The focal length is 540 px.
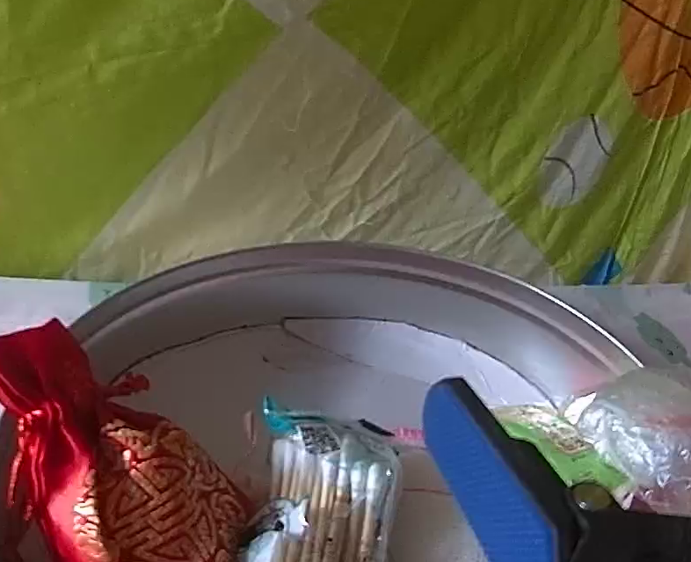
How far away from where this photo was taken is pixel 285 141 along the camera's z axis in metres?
0.315

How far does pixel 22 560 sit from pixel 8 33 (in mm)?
247

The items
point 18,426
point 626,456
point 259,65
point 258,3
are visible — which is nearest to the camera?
point 18,426

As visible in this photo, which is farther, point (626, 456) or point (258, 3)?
point (258, 3)

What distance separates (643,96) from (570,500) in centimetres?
36.4

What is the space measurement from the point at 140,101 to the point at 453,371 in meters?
0.230

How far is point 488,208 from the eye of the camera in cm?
37.2

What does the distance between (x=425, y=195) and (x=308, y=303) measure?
0.117 m

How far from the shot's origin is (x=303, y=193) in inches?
13.50

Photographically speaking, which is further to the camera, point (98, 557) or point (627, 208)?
point (627, 208)

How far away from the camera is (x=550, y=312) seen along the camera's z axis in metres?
0.266

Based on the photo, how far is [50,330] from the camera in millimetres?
155

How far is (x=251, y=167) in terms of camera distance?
321 millimetres

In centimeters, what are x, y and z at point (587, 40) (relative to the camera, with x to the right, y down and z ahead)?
(17.7, -15.3, 31.8)

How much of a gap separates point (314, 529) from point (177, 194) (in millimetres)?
234

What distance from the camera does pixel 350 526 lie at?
0.156m

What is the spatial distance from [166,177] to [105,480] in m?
0.217

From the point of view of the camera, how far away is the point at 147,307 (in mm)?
242

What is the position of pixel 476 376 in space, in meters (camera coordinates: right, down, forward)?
(0.076, 0.054, 0.296)

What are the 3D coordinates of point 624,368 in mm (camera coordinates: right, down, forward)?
(137, 44, 233)

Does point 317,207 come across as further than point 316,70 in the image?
Yes

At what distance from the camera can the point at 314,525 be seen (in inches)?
5.94

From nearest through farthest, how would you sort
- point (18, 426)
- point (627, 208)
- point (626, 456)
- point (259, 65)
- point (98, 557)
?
point (98, 557) < point (18, 426) < point (626, 456) < point (259, 65) < point (627, 208)
